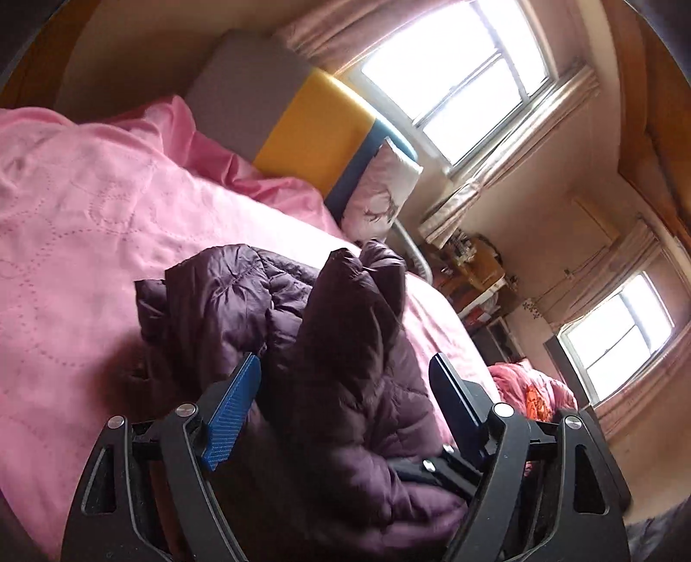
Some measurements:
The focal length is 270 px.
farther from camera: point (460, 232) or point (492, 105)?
Point (460, 232).

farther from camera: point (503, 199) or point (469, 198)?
Point (503, 199).

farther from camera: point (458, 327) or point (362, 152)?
Point (362, 152).

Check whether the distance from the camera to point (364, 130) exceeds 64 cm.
Yes.

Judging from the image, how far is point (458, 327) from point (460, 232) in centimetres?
Approximately 158 cm.

